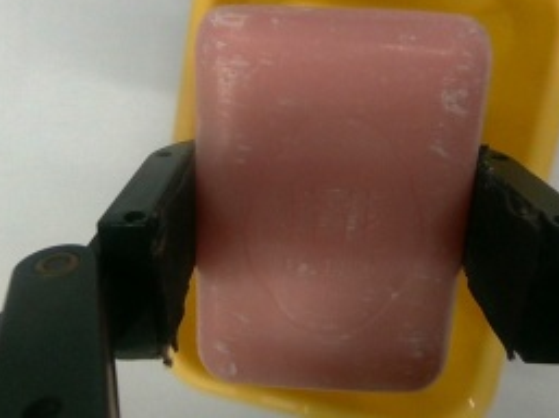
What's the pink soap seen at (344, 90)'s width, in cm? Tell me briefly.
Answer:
The breadth of the pink soap seen at (344, 90) is about 4.6 cm.
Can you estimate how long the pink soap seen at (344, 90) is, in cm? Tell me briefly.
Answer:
At full length, the pink soap seen at (344, 90) measures close to 6.5 cm.
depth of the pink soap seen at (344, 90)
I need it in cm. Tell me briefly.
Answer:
The camera sees the pink soap seen at (344, 90) at a depth of 7.1 cm.
